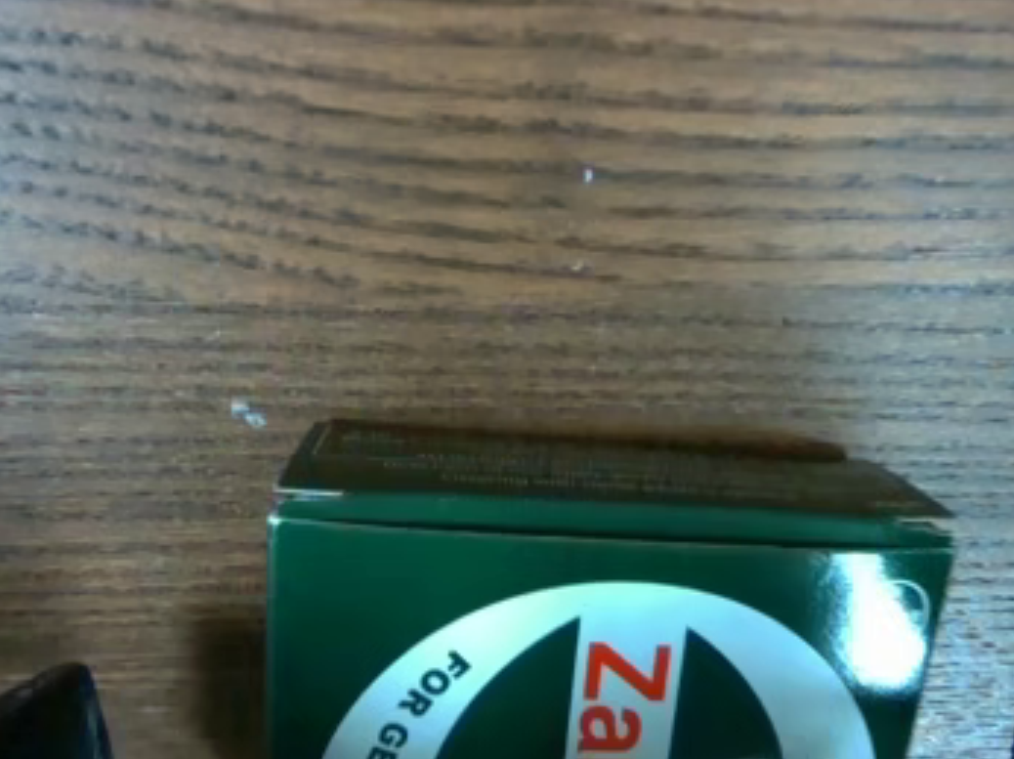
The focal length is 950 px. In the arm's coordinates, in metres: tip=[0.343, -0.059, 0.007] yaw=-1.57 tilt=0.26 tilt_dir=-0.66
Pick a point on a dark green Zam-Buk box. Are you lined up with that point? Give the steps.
Dark green Zam-Buk box: at (605, 625)
Spot straight below the gripper: (584, 718)
Offset right in the picture ≈ 0.001 m
Offset up in the picture ≈ 0.014 m
Picture right, in the arm's axes = (cos(yaw), sin(yaw)) = (cos(-1.57), sin(-1.57)) = (0.001, -1.000)
Picture up, in the arm's axes = (-sin(yaw), cos(yaw)) = (1.000, 0.001)
Move = offset right · picture right + offset up · picture up = 0.001 · (0.001, -1.000) + 0.014 · (1.000, 0.001) = (0.014, -0.001) m
New position = tip + move = (0.343, -0.059) + (0.014, -0.001) = (0.357, -0.060) m
Length of the move = √(0.014² + (-0.001)²) = 0.014 m
Lined up (within 0.02 m)? 0.014 < 0.02, so yes
